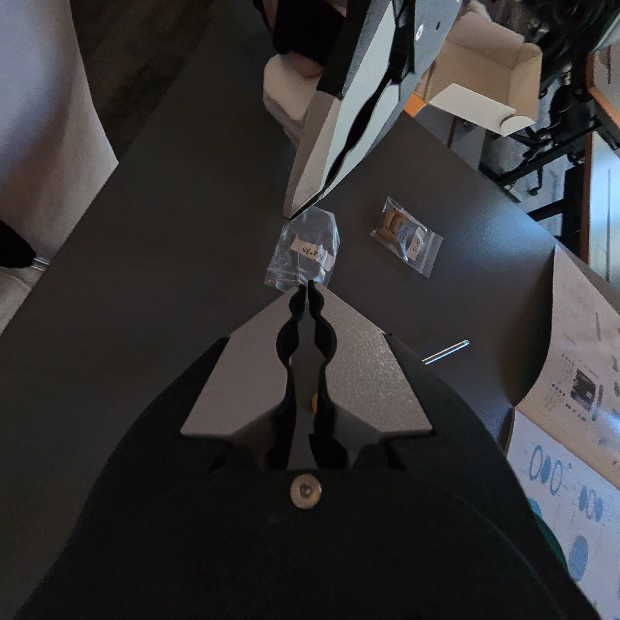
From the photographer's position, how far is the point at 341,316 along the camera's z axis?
10.6cm

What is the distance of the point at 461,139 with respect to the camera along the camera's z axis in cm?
103.2

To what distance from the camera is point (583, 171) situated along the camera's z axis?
137.6cm

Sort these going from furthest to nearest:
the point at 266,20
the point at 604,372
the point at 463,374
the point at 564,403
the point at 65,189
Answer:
1. the point at 604,372
2. the point at 564,403
3. the point at 463,374
4. the point at 266,20
5. the point at 65,189

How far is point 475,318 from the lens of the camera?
23.2 centimetres

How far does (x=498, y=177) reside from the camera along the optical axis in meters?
2.260

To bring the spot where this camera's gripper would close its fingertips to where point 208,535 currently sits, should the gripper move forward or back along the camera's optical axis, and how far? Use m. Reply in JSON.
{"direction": "back", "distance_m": 0.109}

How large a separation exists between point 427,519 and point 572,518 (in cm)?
34.2

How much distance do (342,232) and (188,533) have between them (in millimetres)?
179

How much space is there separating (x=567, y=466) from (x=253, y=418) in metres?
0.346

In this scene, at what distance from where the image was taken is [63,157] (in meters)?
0.139

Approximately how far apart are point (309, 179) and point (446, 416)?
13.3 centimetres

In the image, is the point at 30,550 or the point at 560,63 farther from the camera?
the point at 560,63

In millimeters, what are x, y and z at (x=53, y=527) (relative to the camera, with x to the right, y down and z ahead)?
(-111, 94, 112)

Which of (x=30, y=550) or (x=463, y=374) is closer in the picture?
(x=30, y=550)

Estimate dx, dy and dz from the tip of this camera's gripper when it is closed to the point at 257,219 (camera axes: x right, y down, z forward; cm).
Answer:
(-3.2, -4.5, 1.3)

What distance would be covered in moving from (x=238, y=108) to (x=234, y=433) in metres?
0.196

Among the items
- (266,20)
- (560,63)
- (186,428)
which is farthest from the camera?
(560,63)

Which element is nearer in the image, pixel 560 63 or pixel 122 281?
pixel 122 281

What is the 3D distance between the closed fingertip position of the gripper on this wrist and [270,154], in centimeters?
9.8

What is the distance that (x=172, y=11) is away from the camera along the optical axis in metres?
1.286

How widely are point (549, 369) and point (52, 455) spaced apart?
36.1 centimetres

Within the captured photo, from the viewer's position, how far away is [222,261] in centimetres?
15.5

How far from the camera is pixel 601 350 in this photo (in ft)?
0.949

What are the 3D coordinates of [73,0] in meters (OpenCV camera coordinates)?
(-1.025, -1.339, 1.127)

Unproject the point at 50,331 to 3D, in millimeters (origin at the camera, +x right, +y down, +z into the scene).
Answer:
(-120, 10, 120)

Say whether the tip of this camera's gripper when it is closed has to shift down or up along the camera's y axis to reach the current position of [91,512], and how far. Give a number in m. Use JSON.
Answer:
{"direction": "down", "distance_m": 0.053}
